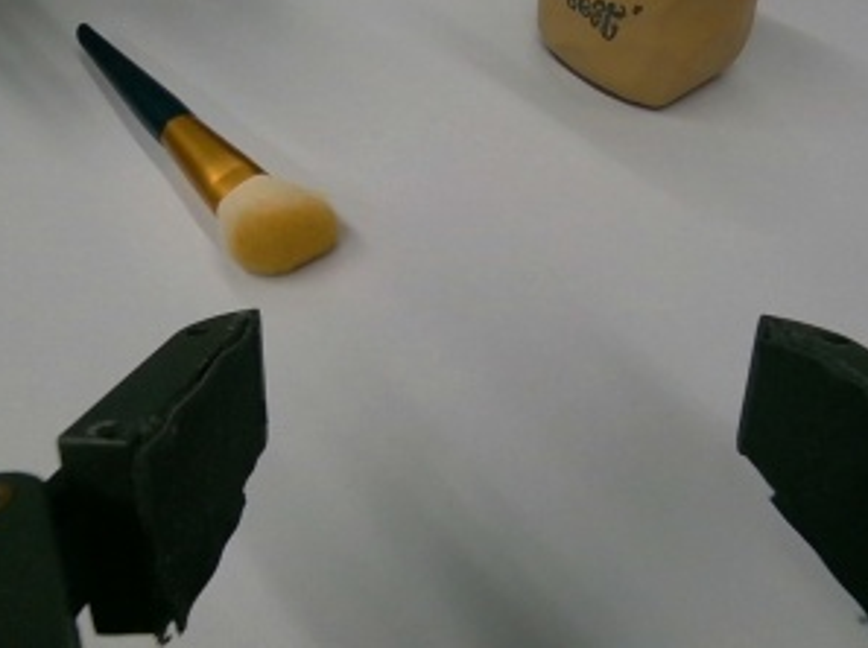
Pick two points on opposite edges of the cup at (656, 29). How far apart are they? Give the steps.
True span ≈ 7.9 cm
Edge pixels: (539, 29), (749, 29)
Span in pixels = 749 − 539 = 210 px
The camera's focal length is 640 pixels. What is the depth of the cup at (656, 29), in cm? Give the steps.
Distance from the camera = focal length × true span ÷ span in pixels = 640 × 7.9 ÷ 210 = 24.1 cm
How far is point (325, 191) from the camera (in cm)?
22.2
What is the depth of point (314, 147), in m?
0.24
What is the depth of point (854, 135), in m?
0.24
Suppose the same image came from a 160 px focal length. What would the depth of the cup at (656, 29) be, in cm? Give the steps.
Distance from the camera = focal length × true span ÷ span in pixels = 160 × 7.9 ÷ 210 = 6.0 cm
